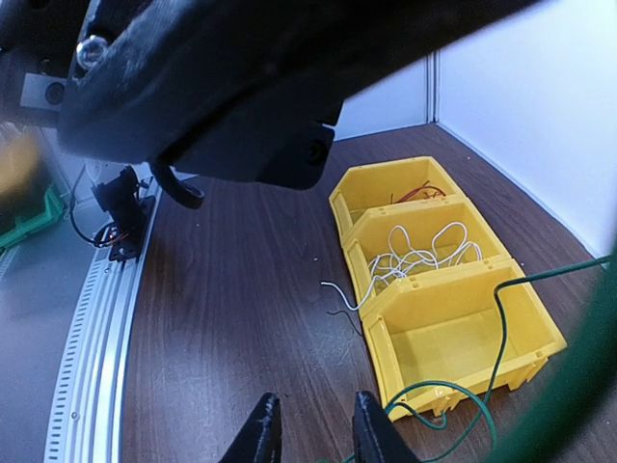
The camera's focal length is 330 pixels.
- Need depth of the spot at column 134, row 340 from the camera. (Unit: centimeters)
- Roughly 39.2 centimeters.
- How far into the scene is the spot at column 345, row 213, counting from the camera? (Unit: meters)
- Roughly 0.471 meters.
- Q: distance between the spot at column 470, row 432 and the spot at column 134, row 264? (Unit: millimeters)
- Roughly 554 millimeters.
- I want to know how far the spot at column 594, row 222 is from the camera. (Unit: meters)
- Roughly 0.400 meters.
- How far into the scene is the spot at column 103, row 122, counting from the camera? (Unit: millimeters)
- Roughly 40 millimeters.
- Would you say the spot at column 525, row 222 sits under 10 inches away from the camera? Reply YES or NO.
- NO.
